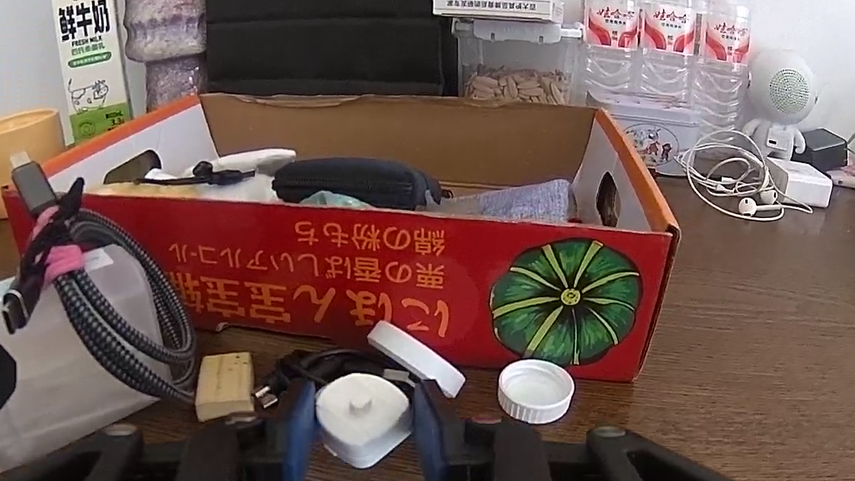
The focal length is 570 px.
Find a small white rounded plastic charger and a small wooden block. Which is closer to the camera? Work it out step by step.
Small white rounded plastic charger: pixel (364, 414), depth ≈ 13.0 cm
Small wooden block: pixel (224, 384), depth ≈ 21.5 cm
Compare the depths: 13.0 < 21.5
Closer to the camera: small white rounded plastic charger
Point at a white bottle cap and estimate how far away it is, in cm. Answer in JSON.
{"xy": [536, 390], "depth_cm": 21.1}
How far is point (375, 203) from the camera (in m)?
0.27
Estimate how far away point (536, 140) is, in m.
0.40
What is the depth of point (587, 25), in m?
0.51
